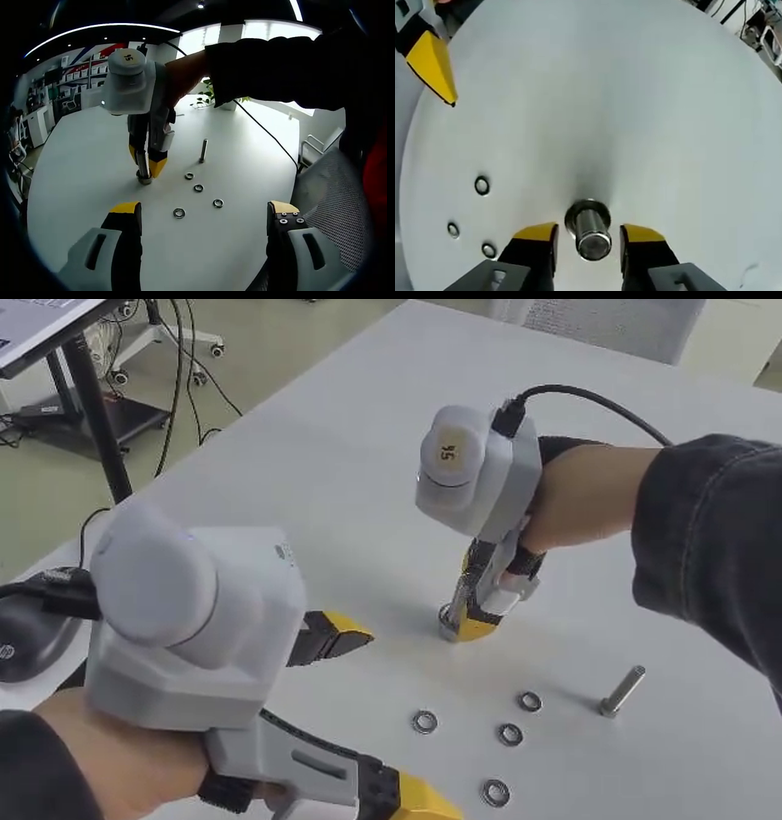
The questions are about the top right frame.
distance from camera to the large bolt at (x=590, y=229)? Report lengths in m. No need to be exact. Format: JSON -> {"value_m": 0.08}
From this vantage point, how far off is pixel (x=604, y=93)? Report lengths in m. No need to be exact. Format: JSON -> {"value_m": 0.16}
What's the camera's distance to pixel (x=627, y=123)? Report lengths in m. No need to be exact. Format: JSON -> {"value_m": 0.15}
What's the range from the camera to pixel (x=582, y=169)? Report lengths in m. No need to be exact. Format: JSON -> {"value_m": 0.14}
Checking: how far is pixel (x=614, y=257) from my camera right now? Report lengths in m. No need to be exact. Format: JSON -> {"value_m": 0.13}
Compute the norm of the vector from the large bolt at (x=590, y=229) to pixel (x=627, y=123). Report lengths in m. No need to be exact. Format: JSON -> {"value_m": 0.10}
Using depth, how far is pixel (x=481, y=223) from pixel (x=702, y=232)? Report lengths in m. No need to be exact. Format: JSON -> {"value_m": 0.23}
